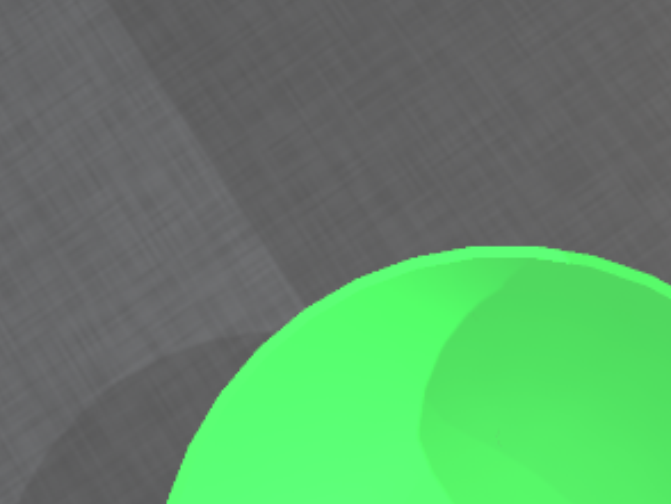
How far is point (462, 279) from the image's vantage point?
0.700ft

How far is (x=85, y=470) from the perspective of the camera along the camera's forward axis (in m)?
0.277

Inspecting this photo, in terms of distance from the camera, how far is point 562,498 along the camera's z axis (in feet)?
0.759

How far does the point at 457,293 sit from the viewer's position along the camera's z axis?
8.58 inches

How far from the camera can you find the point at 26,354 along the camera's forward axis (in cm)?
29.1

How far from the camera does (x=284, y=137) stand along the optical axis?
283 mm

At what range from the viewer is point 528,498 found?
0.234 meters

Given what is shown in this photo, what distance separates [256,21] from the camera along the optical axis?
0.294 m

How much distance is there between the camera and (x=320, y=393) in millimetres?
232

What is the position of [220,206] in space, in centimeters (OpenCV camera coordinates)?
(-3.7, -1.4, 28.4)
